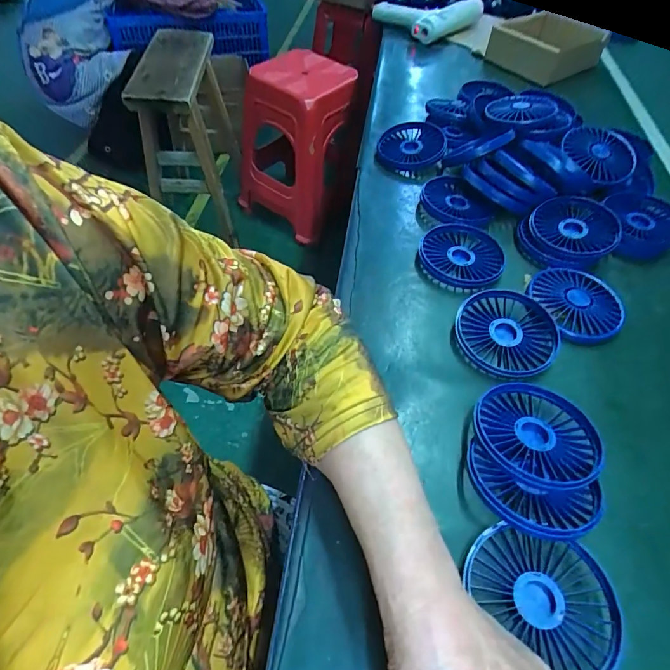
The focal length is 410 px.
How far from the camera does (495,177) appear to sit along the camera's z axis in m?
0.461

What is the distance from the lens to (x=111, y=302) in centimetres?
19.1

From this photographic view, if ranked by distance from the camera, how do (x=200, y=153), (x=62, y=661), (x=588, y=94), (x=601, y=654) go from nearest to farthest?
(x=62, y=661), (x=601, y=654), (x=588, y=94), (x=200, y=153)

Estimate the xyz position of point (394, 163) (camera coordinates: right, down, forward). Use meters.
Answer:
(0.078, -0.222, 0.533)

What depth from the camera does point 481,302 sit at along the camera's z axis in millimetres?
394

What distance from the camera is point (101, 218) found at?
0.182m

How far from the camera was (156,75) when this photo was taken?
0.980 metres

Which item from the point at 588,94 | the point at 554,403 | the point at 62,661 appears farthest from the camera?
the point at 588,94

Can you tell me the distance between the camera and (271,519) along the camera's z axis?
0.415 metres

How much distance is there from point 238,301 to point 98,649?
174 mm

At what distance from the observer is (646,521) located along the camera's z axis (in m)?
0.285

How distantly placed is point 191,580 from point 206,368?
117mm

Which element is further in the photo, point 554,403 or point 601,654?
point 554,403

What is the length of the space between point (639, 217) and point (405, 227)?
0.264 metres

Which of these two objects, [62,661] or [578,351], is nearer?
[62,661]

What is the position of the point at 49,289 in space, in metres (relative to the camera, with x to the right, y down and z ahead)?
(-0.112, -0.018, 0.162)

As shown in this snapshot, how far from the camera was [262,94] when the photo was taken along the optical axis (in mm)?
1042

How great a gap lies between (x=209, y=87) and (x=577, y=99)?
835 mm

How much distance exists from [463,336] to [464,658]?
0.247 metres

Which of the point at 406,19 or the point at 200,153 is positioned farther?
the point at 200,153

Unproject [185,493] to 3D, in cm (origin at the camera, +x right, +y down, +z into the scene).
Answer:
(-8.0, 8.5, 22.1)

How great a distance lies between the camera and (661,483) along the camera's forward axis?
30.2 cm

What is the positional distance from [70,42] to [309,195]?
766 millimetres
